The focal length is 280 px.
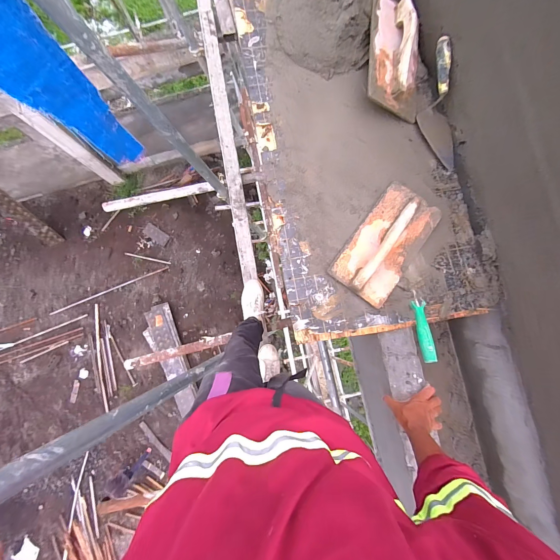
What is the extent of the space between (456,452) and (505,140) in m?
0.932

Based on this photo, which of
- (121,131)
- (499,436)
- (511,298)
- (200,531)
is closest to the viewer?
(200,531)

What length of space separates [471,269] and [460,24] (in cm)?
57.1

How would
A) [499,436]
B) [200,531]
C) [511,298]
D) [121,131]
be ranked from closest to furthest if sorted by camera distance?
[200,531] → [511,298] → [499,436] → [121,131]

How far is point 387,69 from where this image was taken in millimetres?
708

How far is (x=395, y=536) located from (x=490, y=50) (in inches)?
33.46

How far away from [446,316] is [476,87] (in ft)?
1.745

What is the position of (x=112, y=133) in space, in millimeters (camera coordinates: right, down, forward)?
(-549, -480, 933)

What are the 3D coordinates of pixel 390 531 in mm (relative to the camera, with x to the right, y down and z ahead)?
(81, 184, 209)

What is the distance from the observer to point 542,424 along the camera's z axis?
66.6 cm

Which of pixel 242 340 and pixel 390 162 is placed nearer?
pixel 390 162

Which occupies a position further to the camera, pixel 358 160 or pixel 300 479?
pixel 358 160

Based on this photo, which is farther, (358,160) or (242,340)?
(242,340)

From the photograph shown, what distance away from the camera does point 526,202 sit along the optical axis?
1.919 feet

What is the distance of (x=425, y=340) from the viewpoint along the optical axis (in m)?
0.595

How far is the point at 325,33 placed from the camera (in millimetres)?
696

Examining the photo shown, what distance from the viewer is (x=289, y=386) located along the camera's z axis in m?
0.693

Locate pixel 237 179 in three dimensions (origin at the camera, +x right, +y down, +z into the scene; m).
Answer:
(-0.214, -0.511, 1.440)

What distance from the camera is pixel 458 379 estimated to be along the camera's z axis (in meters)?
0.973

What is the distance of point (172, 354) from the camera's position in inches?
55.23

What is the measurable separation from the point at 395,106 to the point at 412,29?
0.175m

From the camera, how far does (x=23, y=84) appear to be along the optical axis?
665 millimetres

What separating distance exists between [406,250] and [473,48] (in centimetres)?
46.8
